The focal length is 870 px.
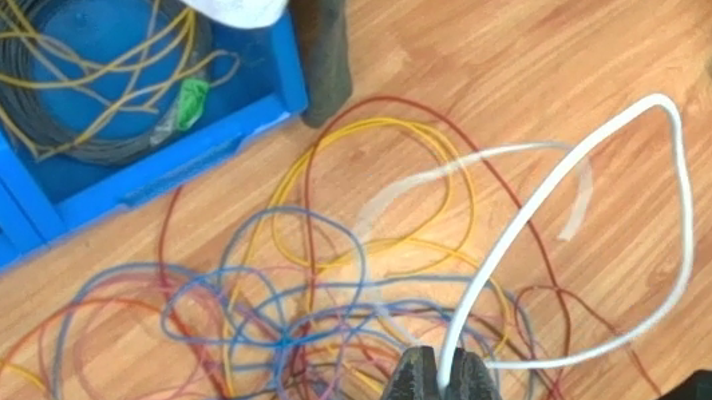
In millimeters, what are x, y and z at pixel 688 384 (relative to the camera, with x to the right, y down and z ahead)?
(120, 67, 300)

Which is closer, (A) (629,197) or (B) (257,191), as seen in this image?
(B) (257,191)

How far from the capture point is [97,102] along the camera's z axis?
0.509 m

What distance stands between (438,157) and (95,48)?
210 mm

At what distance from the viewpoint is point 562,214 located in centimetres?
56.3

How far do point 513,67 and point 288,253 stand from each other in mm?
194

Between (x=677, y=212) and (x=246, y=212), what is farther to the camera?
(x=677, y=212)

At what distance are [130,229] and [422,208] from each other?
0.173 meters

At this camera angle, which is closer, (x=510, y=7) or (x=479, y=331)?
(x=479, y=331)

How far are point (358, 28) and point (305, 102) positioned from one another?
0.097 meters

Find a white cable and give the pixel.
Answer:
[687,208]

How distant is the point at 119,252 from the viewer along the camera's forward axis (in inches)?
19.84

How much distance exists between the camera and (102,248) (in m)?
0.503

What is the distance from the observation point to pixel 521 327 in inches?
21.43

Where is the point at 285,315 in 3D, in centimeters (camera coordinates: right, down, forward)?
(-4.0, 6.8, 51.6)

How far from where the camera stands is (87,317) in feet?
1.624

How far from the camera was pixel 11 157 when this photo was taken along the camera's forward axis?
0.401 m

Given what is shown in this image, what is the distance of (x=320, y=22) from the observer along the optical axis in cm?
41.7
